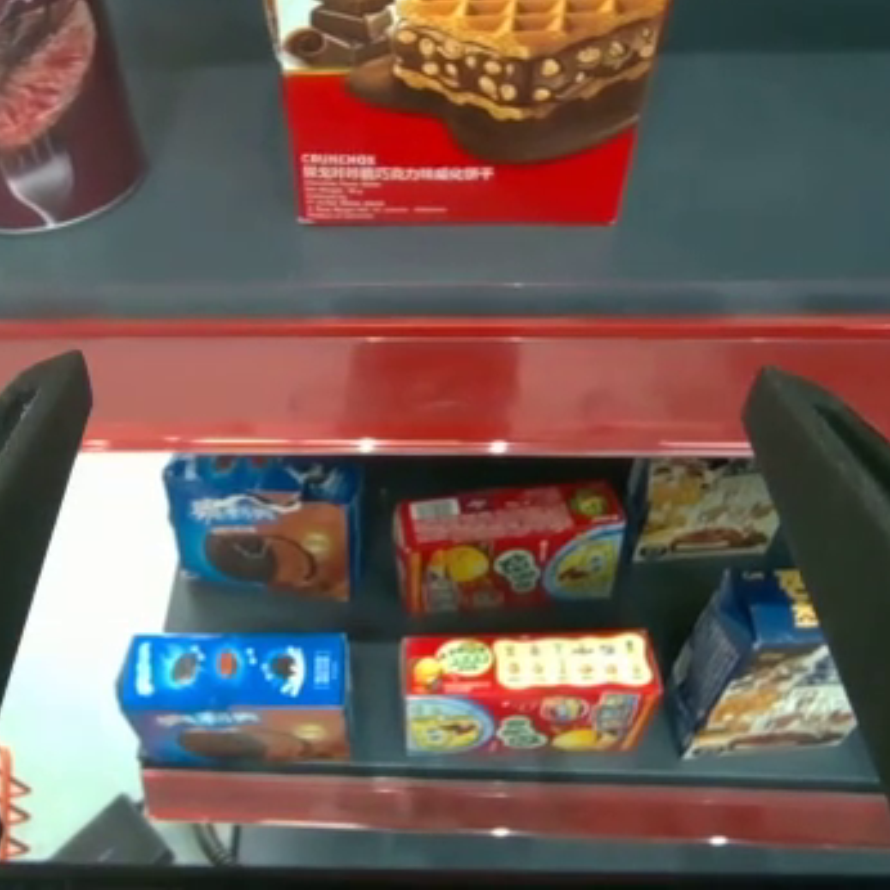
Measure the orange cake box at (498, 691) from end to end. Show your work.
Real size ≈ 14.9 cm
Edge pixels: (405, 693), (660, 689)
Size in pixels = sqrt((660 - 405)^2 + (693 - 689)^2) = 255 px
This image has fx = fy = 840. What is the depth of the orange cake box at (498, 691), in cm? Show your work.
Depth = focal length * real size / size in pixels = 840 * 14.9 / 255 = 49.1 cm
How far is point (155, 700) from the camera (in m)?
0.496
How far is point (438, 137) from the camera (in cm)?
23.2
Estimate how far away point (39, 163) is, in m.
0.244
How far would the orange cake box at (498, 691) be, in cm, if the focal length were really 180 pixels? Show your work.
Depth = focal length * real size / size in pixels = 180 * 14.9 / 255 = 10.5 cm
